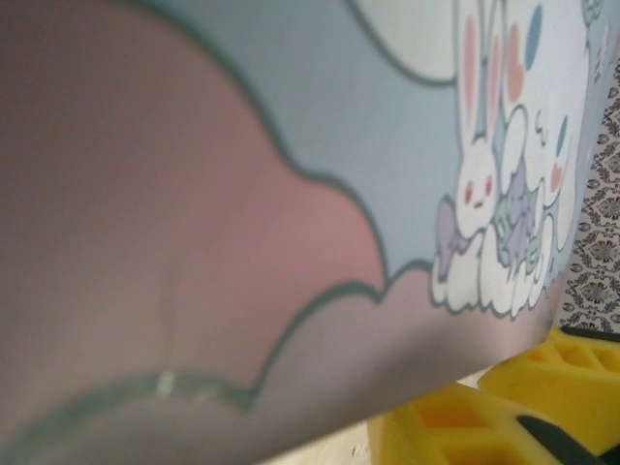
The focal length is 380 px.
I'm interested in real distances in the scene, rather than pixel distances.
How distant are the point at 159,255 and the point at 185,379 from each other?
15mm

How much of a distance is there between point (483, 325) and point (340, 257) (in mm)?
48

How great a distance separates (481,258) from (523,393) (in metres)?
0.07

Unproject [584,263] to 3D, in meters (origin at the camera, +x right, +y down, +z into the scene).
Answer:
(0.395, 0.040, 0.530)

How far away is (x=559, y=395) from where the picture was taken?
0.400 ft

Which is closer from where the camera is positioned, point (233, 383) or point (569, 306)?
point (233, 383)

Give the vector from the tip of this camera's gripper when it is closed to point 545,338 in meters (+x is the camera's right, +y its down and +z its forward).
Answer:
(0.076, -0.002, 0.026)

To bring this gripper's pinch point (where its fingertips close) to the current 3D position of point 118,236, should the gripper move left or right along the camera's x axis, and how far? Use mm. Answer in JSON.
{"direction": "left", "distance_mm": 20}

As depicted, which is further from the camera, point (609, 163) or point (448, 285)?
point (609, 163)

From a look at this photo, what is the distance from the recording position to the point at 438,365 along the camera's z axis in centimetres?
7.4

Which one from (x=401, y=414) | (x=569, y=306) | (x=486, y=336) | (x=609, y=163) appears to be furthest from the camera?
(x=569, y=306)

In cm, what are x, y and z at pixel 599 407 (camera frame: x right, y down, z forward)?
(9.6, 5.6, 12.2)

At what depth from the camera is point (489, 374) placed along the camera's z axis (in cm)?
12.1

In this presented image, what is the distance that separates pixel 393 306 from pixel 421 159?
2.5 cm

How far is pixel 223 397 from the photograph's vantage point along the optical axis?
48 millimetres

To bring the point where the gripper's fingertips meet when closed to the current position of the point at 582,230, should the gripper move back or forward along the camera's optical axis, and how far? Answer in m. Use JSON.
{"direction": "forward", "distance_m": 0.434}

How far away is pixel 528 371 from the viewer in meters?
0.12

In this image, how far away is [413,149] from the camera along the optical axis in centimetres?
6.1

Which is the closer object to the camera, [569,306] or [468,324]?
[468,324]

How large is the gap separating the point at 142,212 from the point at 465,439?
57 mm

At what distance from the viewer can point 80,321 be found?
0.04 m

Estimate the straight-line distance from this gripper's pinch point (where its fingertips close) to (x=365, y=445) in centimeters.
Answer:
14.0

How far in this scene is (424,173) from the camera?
0.06 meters

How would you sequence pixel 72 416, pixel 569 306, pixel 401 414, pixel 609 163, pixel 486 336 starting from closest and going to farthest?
pixel 72 416, pixel 401 414, pixel 486 336, pixel 609 163, pixel 569 306

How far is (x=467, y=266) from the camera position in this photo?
0.250 feet

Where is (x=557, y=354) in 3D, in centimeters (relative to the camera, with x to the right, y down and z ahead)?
(8.4, 3.9, 12.5)
